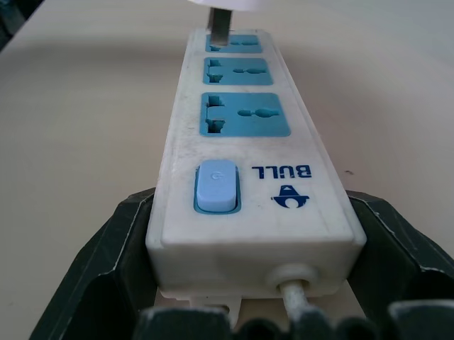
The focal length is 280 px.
### If both sat the same distance from one lamp, which of the switch or the power strip would cast the smaller shadow?
the switch

### Which of the switch or the power strip would be the wrong answer to 'which is smaller in real life?'
the power strip

